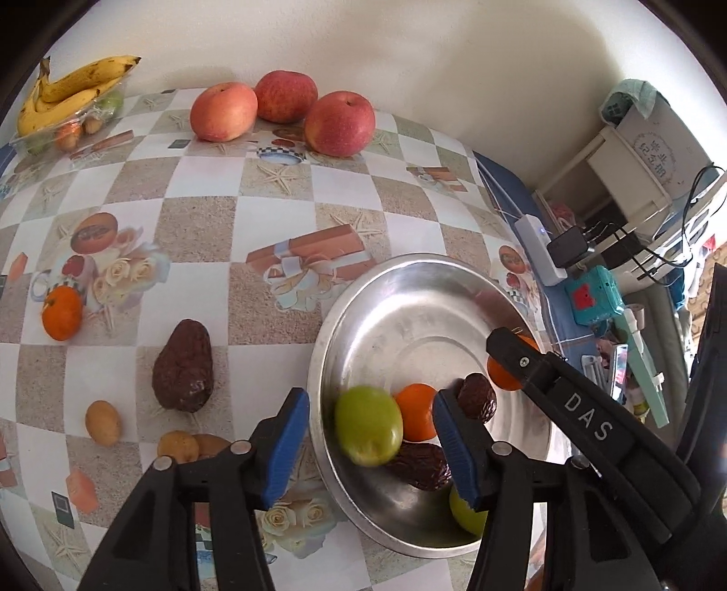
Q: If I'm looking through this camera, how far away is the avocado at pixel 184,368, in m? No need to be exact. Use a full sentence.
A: From the viewpoint of this photo, the avocado at pixel 184,368 is 0.12 m away.
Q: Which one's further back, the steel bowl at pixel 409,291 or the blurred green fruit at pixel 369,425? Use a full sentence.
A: Of the steel bowl at pixel 409,291 and the blurred green fruit at pixel 369,425, the camera is farther from the steel bowl.
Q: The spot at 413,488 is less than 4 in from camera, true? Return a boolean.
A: False
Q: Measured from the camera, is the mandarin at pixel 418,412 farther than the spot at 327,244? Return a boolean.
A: False
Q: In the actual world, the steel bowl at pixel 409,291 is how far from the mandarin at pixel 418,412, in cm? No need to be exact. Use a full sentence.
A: The 3D distance between the steel bowl at pixel 409,291 and the mandarin at pixel 418,412 comes to 10 cm.
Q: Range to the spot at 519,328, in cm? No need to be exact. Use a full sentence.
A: The spot at 519,328 is at a depth of 24 cm.
